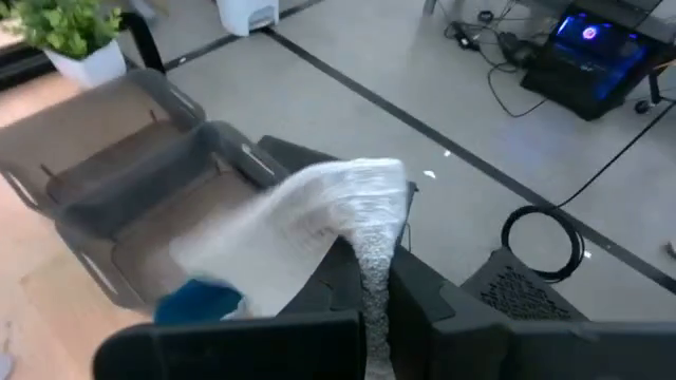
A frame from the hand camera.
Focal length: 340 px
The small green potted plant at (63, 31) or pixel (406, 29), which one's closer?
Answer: the small green potted plant at (63, 31)
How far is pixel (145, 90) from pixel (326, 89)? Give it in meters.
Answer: around 1.494 meters
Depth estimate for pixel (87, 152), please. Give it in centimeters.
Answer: around 43.9 centimeters
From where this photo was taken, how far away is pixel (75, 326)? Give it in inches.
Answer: around 13.2 inches
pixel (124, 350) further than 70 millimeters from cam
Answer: nope
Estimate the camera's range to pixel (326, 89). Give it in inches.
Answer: around 73.4 inches
